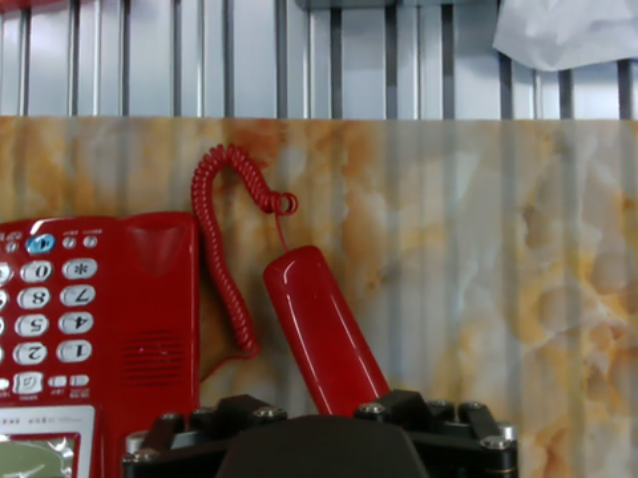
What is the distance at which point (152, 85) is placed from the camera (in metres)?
0.450

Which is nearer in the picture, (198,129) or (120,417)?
(120,417)

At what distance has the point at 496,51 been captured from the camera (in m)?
0.425

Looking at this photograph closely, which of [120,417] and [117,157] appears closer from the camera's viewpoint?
[120,417]

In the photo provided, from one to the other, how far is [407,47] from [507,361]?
0.232 metres

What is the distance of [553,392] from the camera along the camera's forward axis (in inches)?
15.83

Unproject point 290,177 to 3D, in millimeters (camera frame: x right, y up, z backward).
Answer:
(-21, 45, -433)

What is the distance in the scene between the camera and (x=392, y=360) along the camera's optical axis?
1.361 ft

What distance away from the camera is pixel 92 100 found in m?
0.454

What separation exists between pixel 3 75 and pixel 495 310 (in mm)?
404

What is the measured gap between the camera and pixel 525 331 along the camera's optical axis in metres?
0.407

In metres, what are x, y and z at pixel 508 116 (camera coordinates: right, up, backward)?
(0.132, 0.086, -0.421)

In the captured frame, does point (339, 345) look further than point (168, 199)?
No

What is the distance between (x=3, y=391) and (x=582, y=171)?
0.412 meters

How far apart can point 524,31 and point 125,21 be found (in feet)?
0.943

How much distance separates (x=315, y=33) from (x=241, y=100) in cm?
7.2

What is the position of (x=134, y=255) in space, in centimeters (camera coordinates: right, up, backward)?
(-12.5, -1.1, -40.9)

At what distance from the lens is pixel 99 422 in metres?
0.378

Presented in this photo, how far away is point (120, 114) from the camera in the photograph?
45.1cm

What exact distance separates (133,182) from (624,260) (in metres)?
0.349

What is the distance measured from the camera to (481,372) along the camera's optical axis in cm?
40.8
